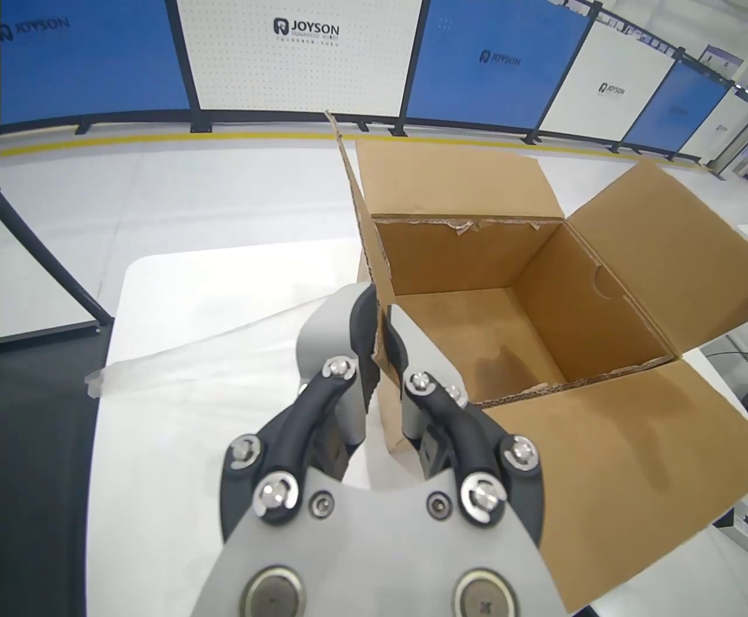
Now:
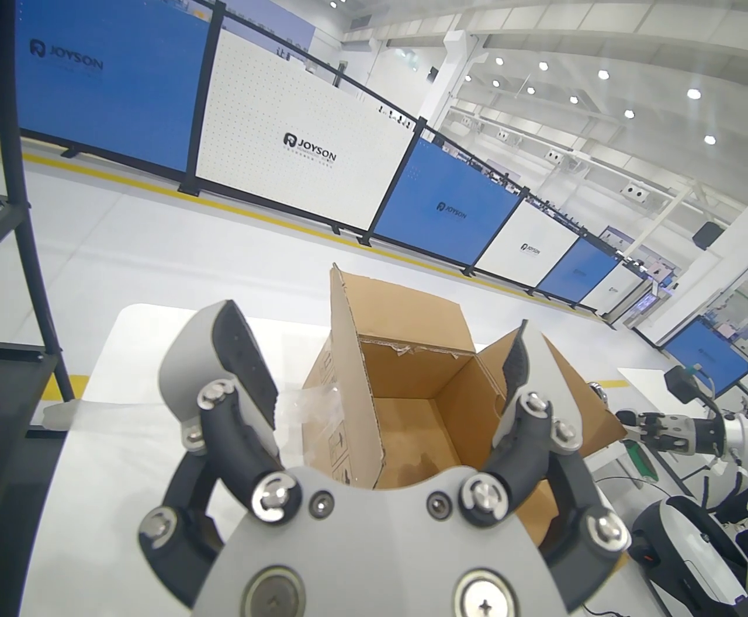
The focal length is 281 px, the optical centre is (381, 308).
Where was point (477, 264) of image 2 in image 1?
[542, 125]
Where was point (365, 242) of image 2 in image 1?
[399, 132]
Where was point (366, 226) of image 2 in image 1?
[396, 112]
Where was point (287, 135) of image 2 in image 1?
[277, 21]
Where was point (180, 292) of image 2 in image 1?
[223, 237]
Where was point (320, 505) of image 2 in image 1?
on the gripper
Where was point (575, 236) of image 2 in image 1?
[670, 60]
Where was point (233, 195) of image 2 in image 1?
[245, 118]
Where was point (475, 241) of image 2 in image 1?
[537, 95]
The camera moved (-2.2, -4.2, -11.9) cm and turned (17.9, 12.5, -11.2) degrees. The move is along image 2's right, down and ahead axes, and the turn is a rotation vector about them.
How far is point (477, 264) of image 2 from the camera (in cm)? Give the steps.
Match in image 1: (542, 125)
Lens distortion: too large to triangulate
Depth by eye ≈ 344.8 cm
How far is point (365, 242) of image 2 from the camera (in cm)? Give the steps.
Match in image 1: (399, 132)
Lens distortion: small
Corrected for the turn = (399, 132) rotated by (-17.9, -12.5, 11.2) degrees = (361, 237)
Disparity in y = 237 - 242 = -5 px, too small to triangulate
Depth by eye ≈ 275.4 cm
